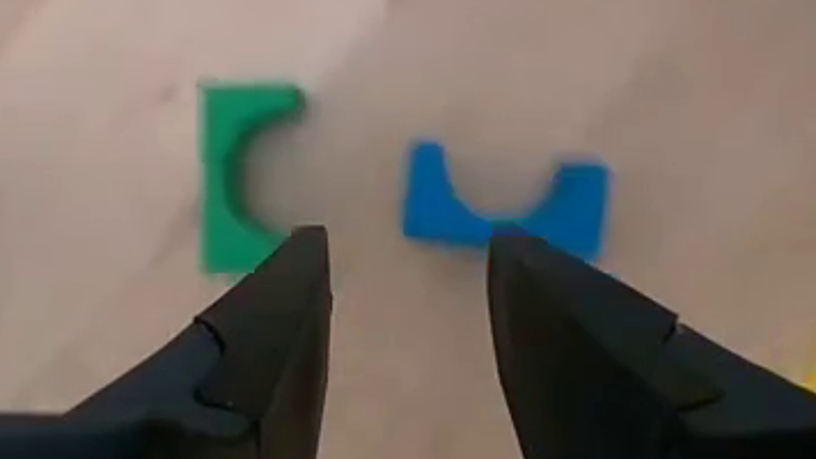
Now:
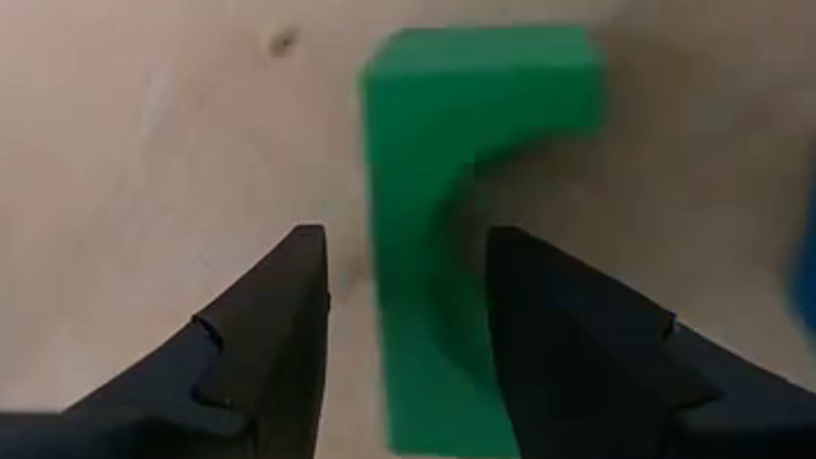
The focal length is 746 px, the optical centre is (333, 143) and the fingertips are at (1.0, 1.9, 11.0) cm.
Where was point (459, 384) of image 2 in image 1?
[235, 229]
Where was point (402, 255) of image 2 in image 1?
[214, 181]
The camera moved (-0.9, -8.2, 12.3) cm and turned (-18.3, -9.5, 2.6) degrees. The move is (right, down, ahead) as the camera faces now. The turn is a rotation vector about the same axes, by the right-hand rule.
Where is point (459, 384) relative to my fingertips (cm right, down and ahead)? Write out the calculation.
Same point in image 1: (235, 229)
Lens distortion: small
With the camera's turn undone = (235, 229) rotated by (18.3, 9.5, -2.6) degrees = (358, -10)
Shift in y = -10 - 384 = -394 px
Pixels from centre = -10 - 143 = -153 px
Depth = (focal length * move down - pixels from centre * move ahead) / shift = (746 * (-8.2) - (-153) * 12.3) / (-394) = (-6117.2 - (-1881.9)) / (-394) = -4235.3 / (-394) = 10.7 cm
Right of the camera = (x - centre x) * depth / focal length = (459 - 333) * 10.7 / 746 = 1.8 cm
Down from the camera = (y - centre y) * depth / focal length = (384 - 143) * 10.7 / 746 = 3.5 cm
Offset = (right, down, depth) - fingertips = (1.8, 3.5, 10.7) - (1.0, 1.9, 11.0) = (0.8, 1.6, -0.3) cm
Would the fingertips close on that exact spot? maybe
